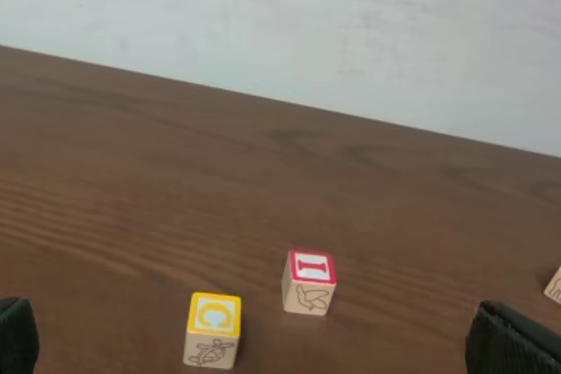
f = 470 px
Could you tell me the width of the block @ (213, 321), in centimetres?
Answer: 2.9 centimetres
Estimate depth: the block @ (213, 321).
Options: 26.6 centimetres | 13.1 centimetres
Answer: 26.6 centimetres
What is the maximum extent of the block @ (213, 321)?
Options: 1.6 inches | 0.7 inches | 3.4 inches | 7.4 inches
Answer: 1.6 inches
